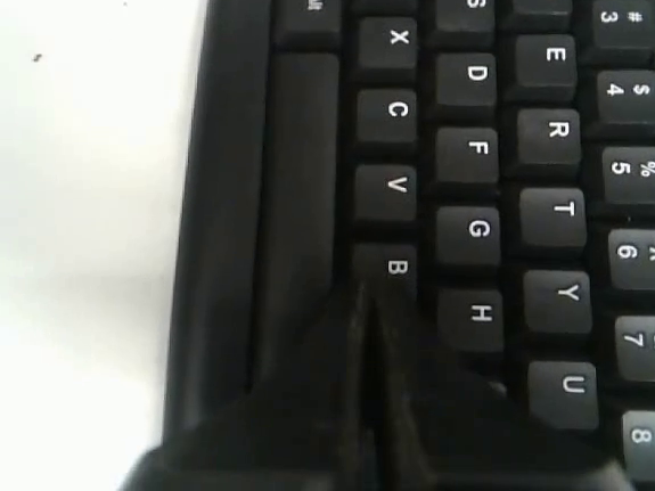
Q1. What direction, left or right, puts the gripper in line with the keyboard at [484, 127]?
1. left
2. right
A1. 2

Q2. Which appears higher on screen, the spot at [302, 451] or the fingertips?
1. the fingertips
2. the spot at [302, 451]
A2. 1

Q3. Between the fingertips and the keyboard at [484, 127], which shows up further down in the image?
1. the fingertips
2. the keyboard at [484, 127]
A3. 1

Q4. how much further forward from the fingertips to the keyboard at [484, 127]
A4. 2.8 cm

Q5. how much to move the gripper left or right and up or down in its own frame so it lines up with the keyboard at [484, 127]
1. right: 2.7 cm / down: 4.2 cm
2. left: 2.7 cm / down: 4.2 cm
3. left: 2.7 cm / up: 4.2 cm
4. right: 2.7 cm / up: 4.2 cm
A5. 4

